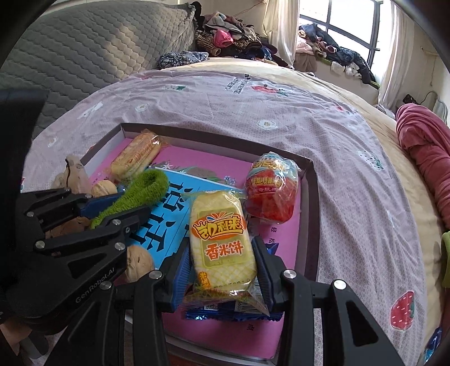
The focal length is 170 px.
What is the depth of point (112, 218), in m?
0.112
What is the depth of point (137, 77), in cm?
51.6
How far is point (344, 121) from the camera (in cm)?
35.8
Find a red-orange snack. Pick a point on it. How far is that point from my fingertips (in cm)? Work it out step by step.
Where the fingertips would meet: pixel (224, 244), depth ≈ 12.9 cm
Red-orange snack: pixel (272, 178), depth ≈ 14.4 cm
Forward = object depth - fingertip depth = 14.4 - 12.9 = 1.5 cm
Right of the fingertips ≈ 4.1 cm
Down from the fingertips ≈ -5.2 cm
Straight-line distance = √(forward² + right² + down²) = √(1.5² + 4.1² + (-5.2)²) = 6.8 cm
